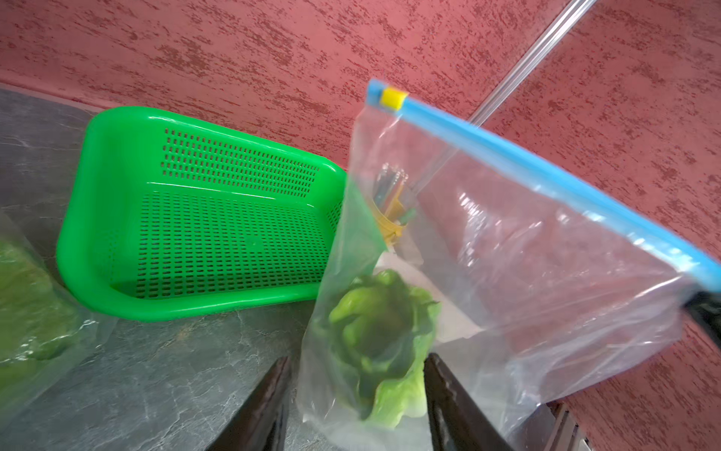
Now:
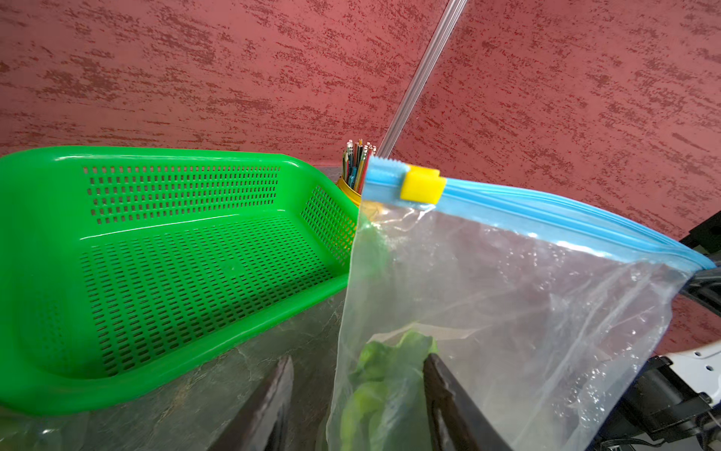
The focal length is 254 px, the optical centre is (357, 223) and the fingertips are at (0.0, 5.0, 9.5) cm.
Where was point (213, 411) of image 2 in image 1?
[203, 356]
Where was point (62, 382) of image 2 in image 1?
[107, 289]
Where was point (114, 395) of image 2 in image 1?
[138, 313]
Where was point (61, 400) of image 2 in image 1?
[104, 302]
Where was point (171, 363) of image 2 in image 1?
[183, 305]
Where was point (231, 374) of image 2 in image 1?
[226, 332]
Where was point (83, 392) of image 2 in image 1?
[117, 302]
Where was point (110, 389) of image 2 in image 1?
[135, 307]
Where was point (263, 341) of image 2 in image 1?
[260, 315]
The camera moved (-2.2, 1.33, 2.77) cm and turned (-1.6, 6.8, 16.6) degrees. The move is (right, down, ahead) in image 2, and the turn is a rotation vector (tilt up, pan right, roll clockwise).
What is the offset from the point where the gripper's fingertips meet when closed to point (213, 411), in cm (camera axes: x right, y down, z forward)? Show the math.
In image 1: (203, 356)
Lens distortion: small, but non-square pixels can throw off triangulation
Estimated depth ~ 23.9 cm
Right of the camera ~ -13.7 cm
Down from the camera ~ 16.6 cm
From the fingertips = (right, down, depth) - fingertips = (-13.7, 16.6, 23.9) - (0.0, 5.0, 9.5) = (-13.7, 11.6, 14.4) cm
Would closing now pinch that exact spot? no
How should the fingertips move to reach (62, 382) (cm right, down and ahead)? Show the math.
In image 1: (107, 289)
Lens distortion: small, but non-square pixels can throw off triangulation
Estimated depth ~ 14.4 cm
Right of the camera ~ -16.8 cm
Down from the camera ~ 8.5 cm
From the fingertips = (right, down, depth) - fingertips = (-16.8, 8.5, 14.4) - (0.0, 5.0, 9.5) = (-16.8, 3.5, 4.9) cm
Would closing now pinch that exact spot? no
